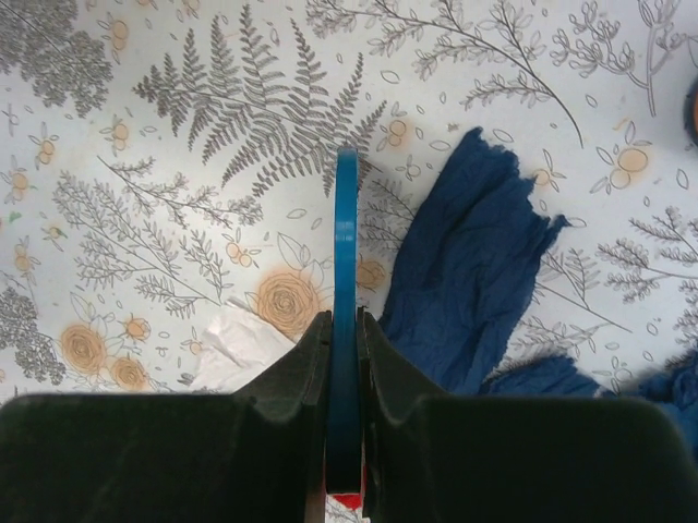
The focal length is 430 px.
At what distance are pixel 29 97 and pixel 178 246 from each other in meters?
0.143

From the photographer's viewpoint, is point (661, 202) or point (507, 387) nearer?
point (661, 202)

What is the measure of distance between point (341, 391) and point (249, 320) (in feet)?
0.594

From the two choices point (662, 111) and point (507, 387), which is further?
point (507, 387)

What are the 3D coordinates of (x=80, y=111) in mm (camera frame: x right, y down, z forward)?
(-175, -101, 276)

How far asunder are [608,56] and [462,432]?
9.14 inches

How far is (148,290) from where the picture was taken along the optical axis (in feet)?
0.958

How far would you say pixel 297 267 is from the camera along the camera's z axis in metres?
0.262

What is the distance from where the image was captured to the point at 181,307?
0.289 metres

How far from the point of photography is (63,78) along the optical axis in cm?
27.4

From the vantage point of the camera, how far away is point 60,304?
0.314 m

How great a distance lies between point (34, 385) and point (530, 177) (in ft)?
1.282

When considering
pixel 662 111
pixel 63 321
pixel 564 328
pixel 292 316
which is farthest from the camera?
pixel 63 321

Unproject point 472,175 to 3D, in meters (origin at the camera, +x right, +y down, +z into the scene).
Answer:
(0.063, -0.046, 0.219)

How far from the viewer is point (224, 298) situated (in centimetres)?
27.9

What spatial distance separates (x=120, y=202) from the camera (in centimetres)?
28.3

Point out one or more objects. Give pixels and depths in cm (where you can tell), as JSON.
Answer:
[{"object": "hand brush", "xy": [346, 240]}, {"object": "small white scrap", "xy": [235, 347], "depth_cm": 28.4}]

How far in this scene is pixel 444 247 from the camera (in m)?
0.229
